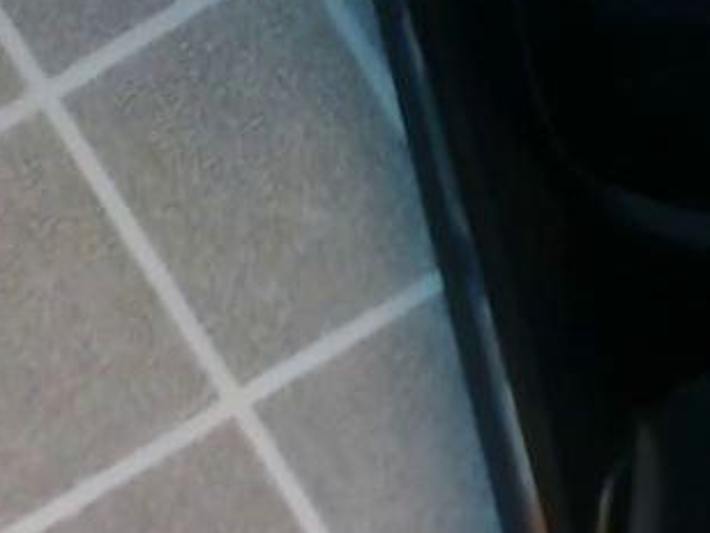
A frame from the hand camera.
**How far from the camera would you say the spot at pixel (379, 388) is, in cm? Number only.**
18.8

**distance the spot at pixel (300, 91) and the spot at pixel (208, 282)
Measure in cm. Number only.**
2.8

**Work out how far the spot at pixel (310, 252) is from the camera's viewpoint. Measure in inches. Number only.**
7.3

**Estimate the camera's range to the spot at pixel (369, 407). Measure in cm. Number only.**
18.8

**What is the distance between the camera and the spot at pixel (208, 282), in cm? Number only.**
18.8

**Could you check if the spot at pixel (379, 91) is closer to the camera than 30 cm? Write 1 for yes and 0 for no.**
1

